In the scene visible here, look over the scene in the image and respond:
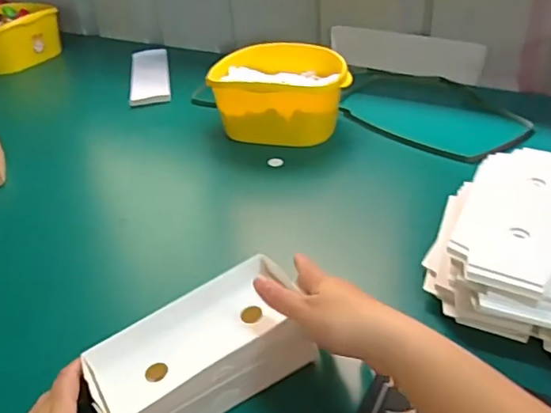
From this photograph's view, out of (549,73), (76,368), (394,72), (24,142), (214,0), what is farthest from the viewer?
(24,142)

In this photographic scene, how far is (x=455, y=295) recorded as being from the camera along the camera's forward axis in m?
0.524

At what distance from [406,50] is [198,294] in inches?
27.20

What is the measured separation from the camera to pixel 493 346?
515 millimetres

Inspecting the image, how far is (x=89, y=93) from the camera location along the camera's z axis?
1.404 m

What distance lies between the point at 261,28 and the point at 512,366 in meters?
0.863

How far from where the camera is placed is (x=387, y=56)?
101.5 centimetres

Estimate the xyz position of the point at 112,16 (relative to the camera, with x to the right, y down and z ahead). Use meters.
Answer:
(-0.405, -0.474, 1.330)

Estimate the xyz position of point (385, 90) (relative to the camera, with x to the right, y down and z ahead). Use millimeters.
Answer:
(197, -208, 972)

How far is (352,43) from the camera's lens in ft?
3.394

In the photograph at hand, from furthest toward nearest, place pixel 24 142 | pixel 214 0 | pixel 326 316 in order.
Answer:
pixel 24 142 > pixel 214 0 > pixel 326 316

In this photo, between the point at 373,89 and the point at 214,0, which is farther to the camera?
the point at 214,0

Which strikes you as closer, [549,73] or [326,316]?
[326,316]

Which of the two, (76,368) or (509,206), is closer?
(76,368)

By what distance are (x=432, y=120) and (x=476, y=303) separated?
46.2 centimetres

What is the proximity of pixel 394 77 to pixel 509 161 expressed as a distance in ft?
1.416

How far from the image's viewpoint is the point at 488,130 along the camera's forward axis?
0.839 metres

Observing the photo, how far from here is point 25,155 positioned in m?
1.295

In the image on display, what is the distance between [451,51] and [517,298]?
604 millimetres

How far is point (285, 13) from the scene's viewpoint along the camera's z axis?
1.096 metres

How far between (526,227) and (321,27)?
662 millimetres

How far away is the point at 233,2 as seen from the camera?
1.135m

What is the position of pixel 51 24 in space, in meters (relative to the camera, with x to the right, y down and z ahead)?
(-0.529, -0.431, 1.259)
